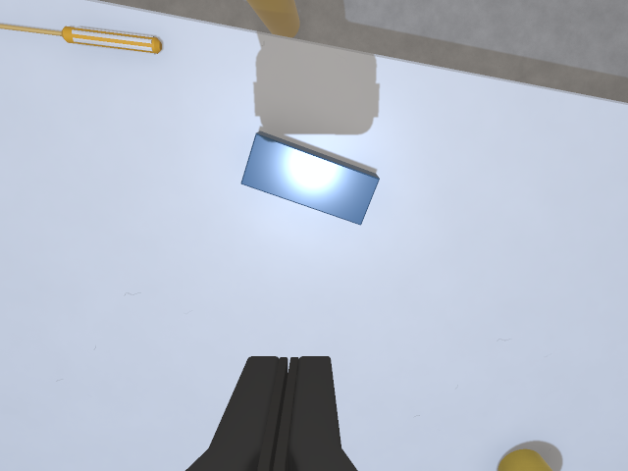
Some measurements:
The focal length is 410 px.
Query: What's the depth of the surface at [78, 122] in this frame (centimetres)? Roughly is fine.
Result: 37 centimetres
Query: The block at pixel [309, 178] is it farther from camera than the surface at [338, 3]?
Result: no
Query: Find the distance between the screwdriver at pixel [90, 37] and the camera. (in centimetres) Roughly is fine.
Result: 34 centimetres
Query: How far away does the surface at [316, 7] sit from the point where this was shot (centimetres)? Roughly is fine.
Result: 113 centimetres
